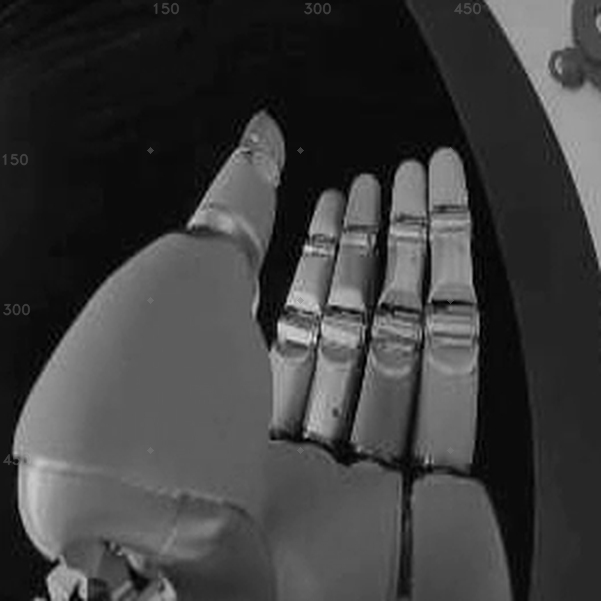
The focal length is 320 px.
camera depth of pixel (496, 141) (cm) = 24.5
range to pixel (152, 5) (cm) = 85.7
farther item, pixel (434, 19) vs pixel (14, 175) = pixel (14, 175)
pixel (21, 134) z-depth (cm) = 80.4
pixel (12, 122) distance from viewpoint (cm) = 81.8
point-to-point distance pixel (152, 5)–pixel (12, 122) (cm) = 70.4
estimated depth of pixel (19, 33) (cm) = 87.3
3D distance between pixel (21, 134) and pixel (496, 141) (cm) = 140.6
